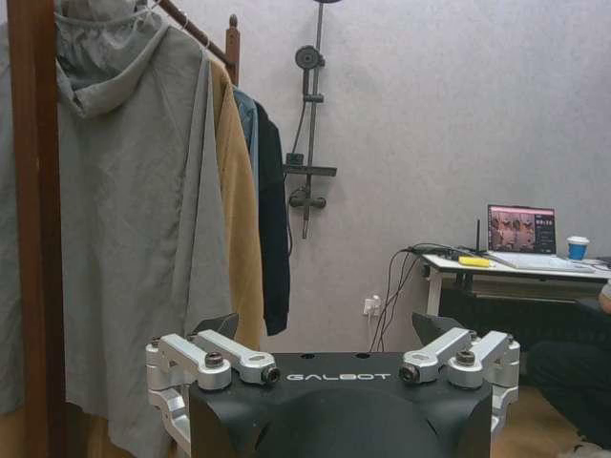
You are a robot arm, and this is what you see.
please estimate depth for pixel <524, 394>
[m] Digits only.
=> 1.94
I'd like to know which is nearer the camera: pixel <305, 110> or pixel <130, 133>.
=> pixel <130, 133>
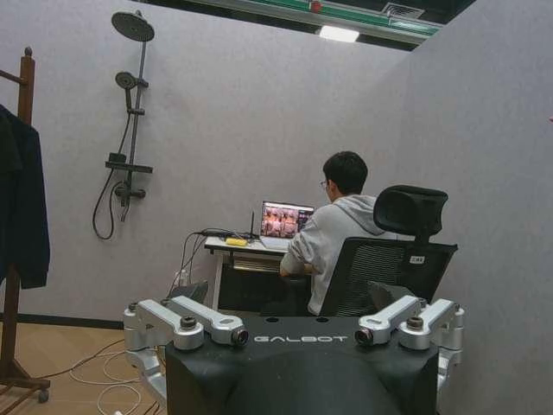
please estimate depth for pixel <127, 57>
[m] Digits only.
=> 2.19
